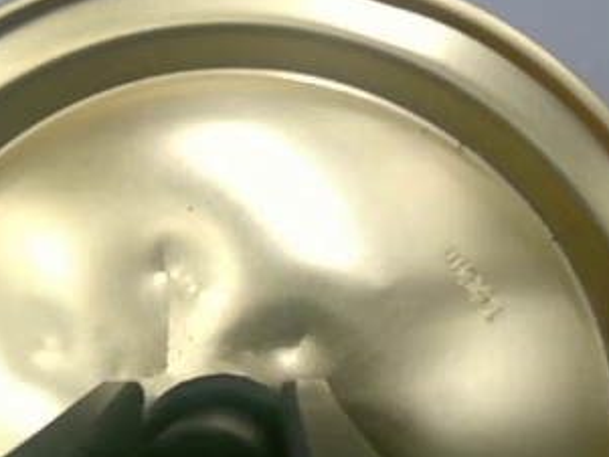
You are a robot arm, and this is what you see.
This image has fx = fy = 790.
- Between the lid at pixel 302,241 and the spot at pixel 361,389, how far is it?
A: 4.5 cm B: 2.7 cm C: 7.5 cm
- B
- For this image, determine the depth of the lid at pixel 302,241.
A: 13.8 cm B: 27.5 cm
- A
- What is the depth value of the spot at pixel 294,162?
A: 6.5 cm B: 13.9 cm
- B
- The spot at pixel 94,43 is how far from the spot at pixel 419,306?
A: 3.8 cm B: 7.3 cm C: 14.1 cm D: 2.0 cm
- B
- What distance is the spot at pixel 361,389 from the camera at?
A: 13.6 cm B: 41.9 cm C: 23.9 cm
- A
- how far between the spot at pixel 593,59 and the spot at pixel 365,391
A: 105.3 cm B: 49.4 cm C: 33.9 cm D: 72.1 cm
- B
- What's the 3D distance the spot at pixel 492,166 to the spot at pixel 294,162?
A: 2.4 cm B: 3.5 cm C: 1.7 cm
- B
